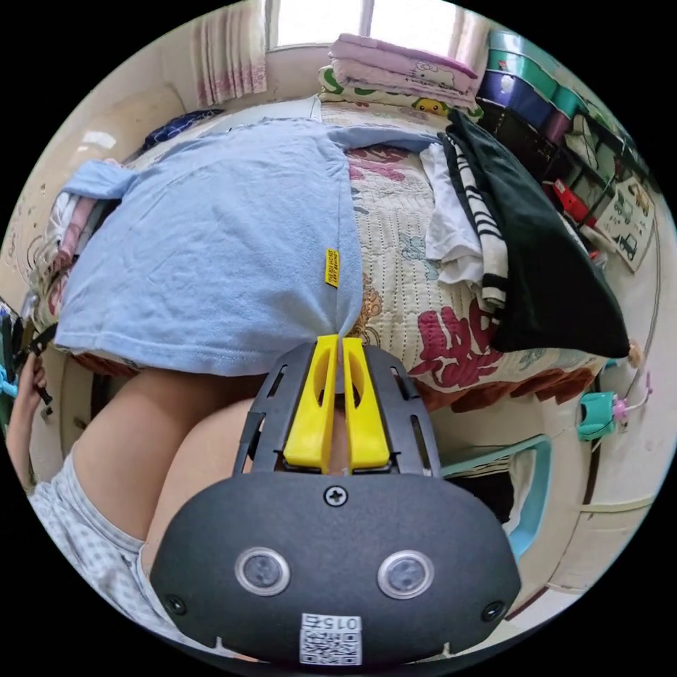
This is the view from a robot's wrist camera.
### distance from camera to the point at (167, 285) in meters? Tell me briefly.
I'd estimate 0.177 metres.

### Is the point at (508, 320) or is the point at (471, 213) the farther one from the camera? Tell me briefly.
The point at (471, 213), I'd say.

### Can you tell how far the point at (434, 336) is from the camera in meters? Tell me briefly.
Estimated at 0.226 metres.

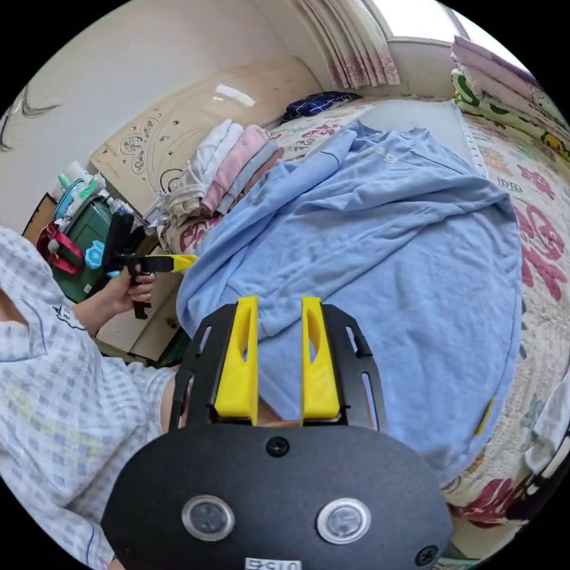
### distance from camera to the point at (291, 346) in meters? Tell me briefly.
I'd estimate 0.238 metres.

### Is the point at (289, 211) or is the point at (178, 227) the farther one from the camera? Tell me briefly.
The point at (178, 227), I'd say.

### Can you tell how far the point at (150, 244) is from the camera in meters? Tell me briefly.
Estimated at 0.793 metres.

